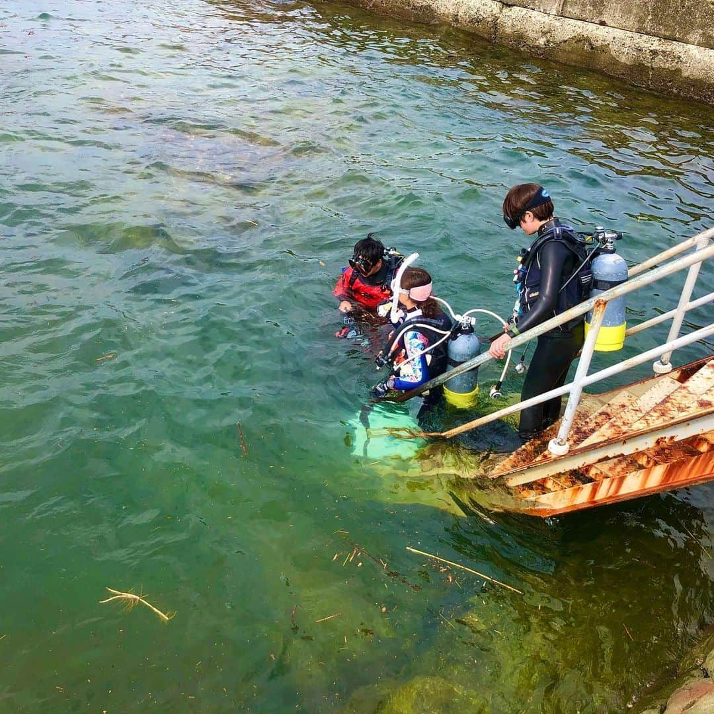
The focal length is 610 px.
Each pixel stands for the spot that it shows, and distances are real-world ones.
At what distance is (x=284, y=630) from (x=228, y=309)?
14.3 ft

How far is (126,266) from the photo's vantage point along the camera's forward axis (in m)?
8.26

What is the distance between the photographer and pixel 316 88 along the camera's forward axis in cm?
1570

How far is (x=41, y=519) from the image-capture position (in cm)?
497

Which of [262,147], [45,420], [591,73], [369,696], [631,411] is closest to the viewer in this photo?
[369,696]

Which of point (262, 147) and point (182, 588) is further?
point (262, 147)

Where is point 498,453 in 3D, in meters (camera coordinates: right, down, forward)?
(1.30, 0.88, 5.60)

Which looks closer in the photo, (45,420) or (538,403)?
(538,403)

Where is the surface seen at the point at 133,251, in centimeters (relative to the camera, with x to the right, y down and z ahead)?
(-313, -148, 861)

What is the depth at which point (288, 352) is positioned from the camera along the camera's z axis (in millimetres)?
7176

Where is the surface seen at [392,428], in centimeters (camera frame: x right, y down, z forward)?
(35, 71, 608)

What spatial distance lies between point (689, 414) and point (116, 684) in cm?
425

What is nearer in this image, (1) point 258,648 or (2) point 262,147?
(1) point 258,648

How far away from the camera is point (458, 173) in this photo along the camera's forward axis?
38.5 feet

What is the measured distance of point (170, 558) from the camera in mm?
4773

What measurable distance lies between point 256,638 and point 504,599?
1832mm

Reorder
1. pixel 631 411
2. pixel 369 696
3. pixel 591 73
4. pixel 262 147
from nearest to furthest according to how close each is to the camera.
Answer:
pixel 369 696
pixel 631 411
pixel 262 147
pixel 591 73

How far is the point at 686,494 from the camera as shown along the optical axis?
5410 millimetres

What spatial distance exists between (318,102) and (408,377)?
36.5 feet

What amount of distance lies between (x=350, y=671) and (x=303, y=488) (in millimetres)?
1699

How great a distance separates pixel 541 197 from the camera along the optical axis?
4.68 meters

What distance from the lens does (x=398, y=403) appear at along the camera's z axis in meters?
6.28

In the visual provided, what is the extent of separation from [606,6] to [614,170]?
774cm
